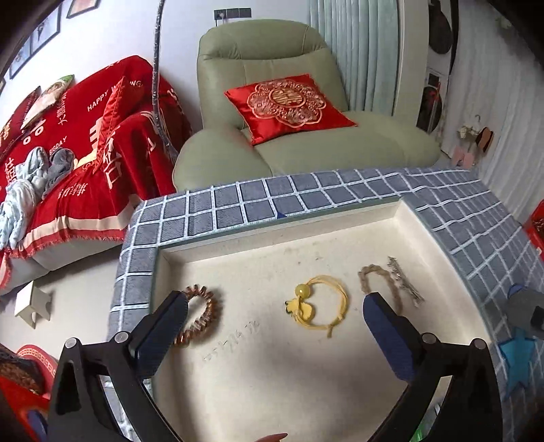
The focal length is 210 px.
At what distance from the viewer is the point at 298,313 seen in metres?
0.165

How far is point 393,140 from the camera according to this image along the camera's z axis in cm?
63.0

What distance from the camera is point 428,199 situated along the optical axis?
10.82 inches

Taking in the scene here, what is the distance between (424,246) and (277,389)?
0.212 metres

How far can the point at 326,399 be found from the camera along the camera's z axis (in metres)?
0.119

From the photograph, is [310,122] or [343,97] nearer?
[310,122]

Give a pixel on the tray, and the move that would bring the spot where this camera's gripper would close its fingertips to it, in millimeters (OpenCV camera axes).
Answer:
(340,374), offset (52, 77, 2)

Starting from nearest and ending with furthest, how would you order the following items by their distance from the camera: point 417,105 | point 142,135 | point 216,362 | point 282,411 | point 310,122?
1. point 282,411
2. point 216,362
3. point 142,135
4. point 310,122
5. point 417,105

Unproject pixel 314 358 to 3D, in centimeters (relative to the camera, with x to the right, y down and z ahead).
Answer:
(3.2, 10.0, 14.3)

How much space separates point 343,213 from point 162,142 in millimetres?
633

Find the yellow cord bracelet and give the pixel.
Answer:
(318, 303)

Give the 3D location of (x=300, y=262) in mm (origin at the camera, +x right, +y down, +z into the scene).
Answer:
(26, 30, 209)

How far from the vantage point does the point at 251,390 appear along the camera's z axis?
0.419 ft

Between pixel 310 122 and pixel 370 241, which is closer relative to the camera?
pixel 370 241

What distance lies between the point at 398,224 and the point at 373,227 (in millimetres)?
38

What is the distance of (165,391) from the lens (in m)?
0.110

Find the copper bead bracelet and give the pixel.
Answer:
(201, 315)

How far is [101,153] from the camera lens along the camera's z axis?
0.587 meters

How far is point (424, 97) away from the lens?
3.463ft

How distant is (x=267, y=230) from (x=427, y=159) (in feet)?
2.394
